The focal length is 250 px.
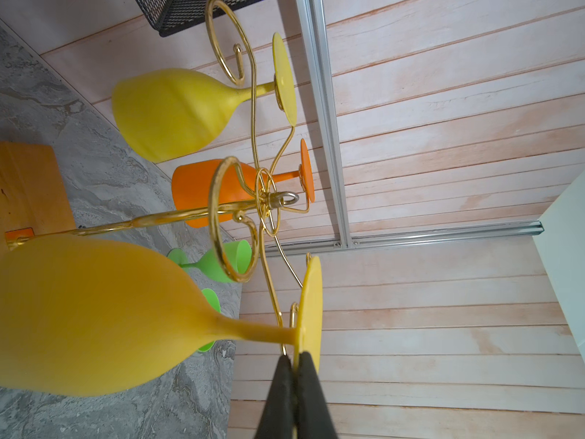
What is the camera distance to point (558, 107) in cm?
44.1

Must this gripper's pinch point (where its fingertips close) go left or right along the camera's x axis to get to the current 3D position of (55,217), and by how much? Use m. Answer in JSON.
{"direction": "left", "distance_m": 0.302}

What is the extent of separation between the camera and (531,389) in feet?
1.980

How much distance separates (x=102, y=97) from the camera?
1.346 feet

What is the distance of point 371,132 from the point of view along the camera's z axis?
48.8 cm

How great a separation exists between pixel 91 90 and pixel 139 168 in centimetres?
12.9

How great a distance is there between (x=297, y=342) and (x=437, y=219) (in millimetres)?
788

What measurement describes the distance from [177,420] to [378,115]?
68.5cm

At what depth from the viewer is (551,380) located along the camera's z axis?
1.975 feet

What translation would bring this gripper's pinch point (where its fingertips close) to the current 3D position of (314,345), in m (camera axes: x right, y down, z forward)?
(0.008, -0.001, 0.011)

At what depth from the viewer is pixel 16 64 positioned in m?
0.311

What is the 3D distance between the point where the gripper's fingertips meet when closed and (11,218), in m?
0.364

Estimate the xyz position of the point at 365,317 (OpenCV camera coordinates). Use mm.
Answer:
(227, 285, 755)

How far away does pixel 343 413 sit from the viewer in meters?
0.668

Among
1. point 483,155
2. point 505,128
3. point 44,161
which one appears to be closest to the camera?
point 44,161

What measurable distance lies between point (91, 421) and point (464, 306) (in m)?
0.868

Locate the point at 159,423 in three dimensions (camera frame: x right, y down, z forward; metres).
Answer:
(-0.245, 0.355, 0.450)

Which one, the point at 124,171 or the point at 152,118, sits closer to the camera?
the point at 152,118

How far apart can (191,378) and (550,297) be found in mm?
962

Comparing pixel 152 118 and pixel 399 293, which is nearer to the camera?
pixel 152 118

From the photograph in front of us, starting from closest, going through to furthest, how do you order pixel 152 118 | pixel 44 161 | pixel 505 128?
1. pixel 152 118
2. pixel 44 161
3. pixel 505 128

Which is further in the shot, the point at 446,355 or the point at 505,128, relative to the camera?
the point at 446,355

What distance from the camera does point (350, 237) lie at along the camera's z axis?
773mm

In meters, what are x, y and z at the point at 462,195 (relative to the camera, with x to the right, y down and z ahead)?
(0.449, -0.058, 0.645)

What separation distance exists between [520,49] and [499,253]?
0.587 metres

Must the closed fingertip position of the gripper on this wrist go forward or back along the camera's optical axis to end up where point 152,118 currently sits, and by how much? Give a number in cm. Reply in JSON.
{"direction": "forward", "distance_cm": 13.8}

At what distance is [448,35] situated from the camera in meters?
0.349
